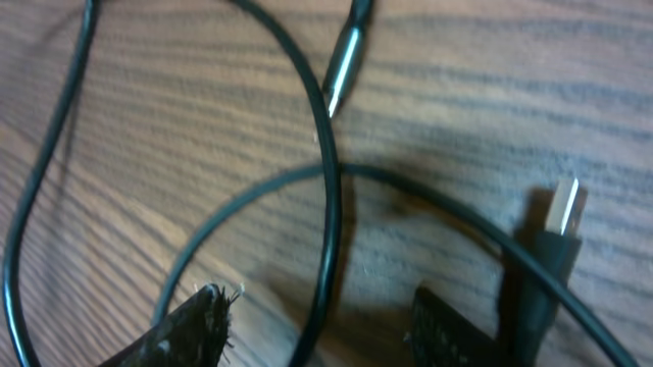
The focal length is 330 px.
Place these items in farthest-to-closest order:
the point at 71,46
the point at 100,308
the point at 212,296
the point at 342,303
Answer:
1. the point at 71,46
2. the point at 100,308
3. the point at 342,303
4. the point at 212,296

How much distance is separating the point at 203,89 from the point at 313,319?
0.320 feet

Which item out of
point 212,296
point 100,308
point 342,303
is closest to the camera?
point 212,296

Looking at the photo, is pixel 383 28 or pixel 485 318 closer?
pixel 485 318

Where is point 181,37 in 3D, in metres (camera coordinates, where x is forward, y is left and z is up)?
(0.141, 0.061, 0.062)

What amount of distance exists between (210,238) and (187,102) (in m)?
0.057

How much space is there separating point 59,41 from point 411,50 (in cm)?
17.2

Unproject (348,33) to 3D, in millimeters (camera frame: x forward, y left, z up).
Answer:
(115, -9, 52)

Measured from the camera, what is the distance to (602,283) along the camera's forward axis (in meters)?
0.086

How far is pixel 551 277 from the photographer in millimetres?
84

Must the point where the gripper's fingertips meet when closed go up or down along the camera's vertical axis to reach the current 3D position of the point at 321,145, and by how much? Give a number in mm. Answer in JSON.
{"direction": "up", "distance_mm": 47}

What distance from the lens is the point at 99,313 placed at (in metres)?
0.134

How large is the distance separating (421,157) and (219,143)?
0.246 ft

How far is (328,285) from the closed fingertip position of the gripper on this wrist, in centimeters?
1.1

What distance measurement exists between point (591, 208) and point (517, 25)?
0.191 feet

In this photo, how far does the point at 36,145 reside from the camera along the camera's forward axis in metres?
0.159

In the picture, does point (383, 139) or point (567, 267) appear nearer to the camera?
point (567, 267)

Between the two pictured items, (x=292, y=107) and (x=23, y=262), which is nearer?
(x=292, y=107)

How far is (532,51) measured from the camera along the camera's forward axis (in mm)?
99

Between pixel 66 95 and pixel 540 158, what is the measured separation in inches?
7.75

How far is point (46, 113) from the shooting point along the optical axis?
6.30 inches

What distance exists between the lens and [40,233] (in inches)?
5.92

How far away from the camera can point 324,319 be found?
0.350 ft

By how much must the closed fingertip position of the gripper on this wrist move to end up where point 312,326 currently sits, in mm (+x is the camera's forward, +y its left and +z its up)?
(12, 3, -12)

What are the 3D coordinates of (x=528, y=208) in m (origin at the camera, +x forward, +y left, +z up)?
(0.094, -0.058, -0.008)

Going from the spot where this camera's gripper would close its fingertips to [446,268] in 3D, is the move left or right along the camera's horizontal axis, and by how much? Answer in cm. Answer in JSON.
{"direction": "right", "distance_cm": 3.7}

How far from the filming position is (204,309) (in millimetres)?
76
